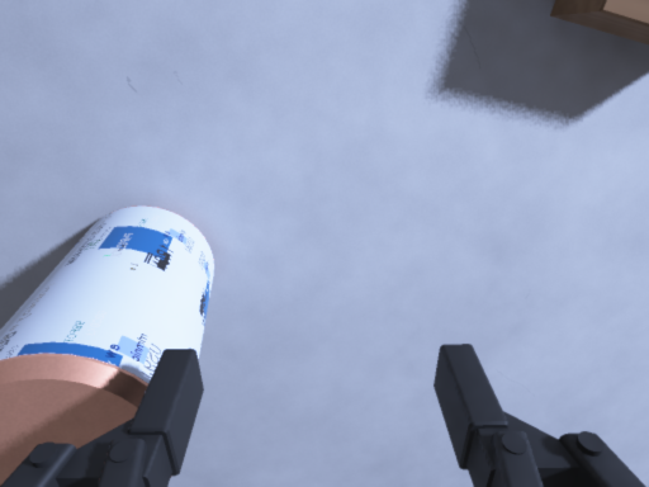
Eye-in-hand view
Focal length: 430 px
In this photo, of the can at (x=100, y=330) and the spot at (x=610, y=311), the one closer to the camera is the can at (x=100, y=330).
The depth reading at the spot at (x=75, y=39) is 7 inches.
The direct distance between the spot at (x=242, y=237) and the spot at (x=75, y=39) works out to 5 inches.
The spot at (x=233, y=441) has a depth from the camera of 12 inches.
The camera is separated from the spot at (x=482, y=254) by 10 inches.
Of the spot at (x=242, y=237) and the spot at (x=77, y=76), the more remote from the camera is the spot at (x=242, y=237).
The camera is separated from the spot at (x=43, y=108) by 8 inches.
